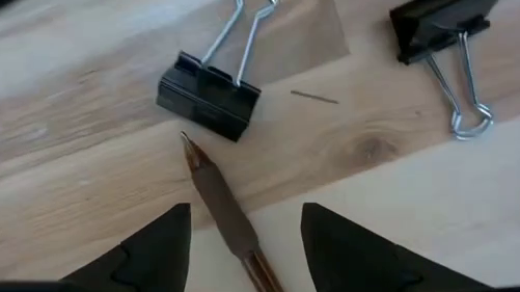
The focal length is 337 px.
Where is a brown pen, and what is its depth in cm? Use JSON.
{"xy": [226, 205], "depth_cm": 12.6}
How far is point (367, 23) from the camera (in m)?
0.122
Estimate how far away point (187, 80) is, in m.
0.113
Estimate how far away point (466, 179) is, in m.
0.128
